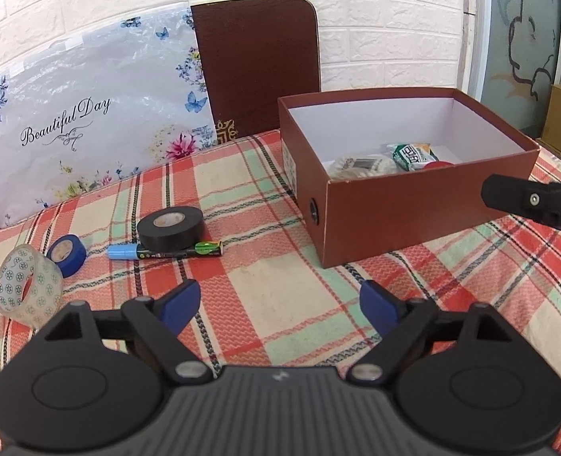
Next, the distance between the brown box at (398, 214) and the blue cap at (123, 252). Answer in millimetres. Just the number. 279
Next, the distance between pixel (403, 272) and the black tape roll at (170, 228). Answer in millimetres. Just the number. 231
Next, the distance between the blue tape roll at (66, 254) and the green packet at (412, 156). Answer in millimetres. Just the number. 449
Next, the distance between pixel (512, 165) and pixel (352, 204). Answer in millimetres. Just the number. 194
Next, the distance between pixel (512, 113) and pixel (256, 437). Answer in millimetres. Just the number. 1258
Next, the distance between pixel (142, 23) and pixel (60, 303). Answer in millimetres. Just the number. 380
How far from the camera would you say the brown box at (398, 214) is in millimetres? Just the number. 242
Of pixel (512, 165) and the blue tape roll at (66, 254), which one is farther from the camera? blue tape roll at (66, 254)
